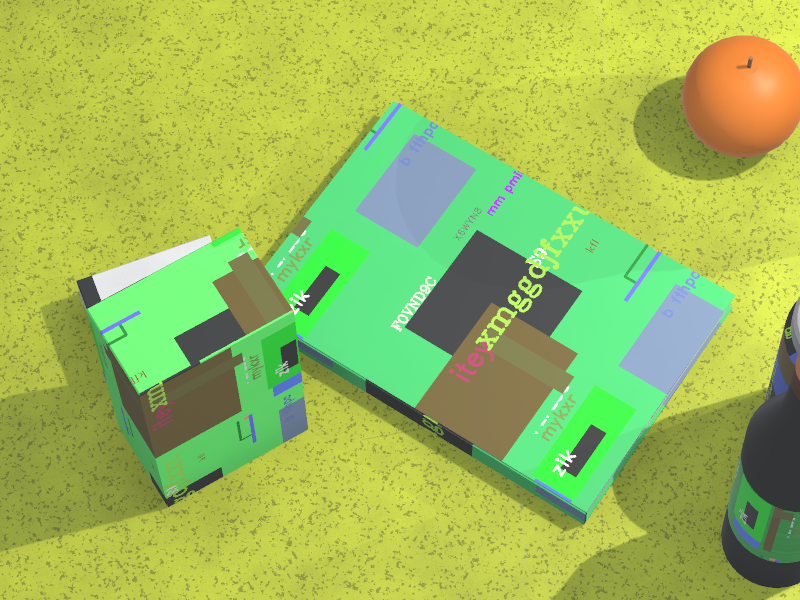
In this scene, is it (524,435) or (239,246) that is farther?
(524,435)

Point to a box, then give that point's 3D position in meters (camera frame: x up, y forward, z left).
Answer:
(201, 365), at (-0.035, 1.377, 0.105)

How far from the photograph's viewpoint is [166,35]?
5.412 feet

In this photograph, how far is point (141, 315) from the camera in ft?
4.545

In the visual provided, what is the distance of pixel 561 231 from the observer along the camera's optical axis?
5.126ft

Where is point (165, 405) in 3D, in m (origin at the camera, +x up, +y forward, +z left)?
(-0.056, 1.392, 0.125)

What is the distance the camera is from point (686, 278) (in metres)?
1.547

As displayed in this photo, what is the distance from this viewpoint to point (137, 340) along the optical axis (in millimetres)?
1379

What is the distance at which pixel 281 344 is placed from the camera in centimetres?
141.1

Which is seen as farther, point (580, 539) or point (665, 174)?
point (665, 174)

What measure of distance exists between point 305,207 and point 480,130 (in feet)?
0.394

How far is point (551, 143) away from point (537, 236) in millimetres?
77

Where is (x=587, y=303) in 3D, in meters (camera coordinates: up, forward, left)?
(-0.002, 1.541, -0.111)

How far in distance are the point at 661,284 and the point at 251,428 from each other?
26.2cm

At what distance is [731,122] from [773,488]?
0.923 feet

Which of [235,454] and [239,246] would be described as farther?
[235,454]

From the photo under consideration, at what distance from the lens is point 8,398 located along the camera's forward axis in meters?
1.538

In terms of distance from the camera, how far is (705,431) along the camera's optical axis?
4.991 ft
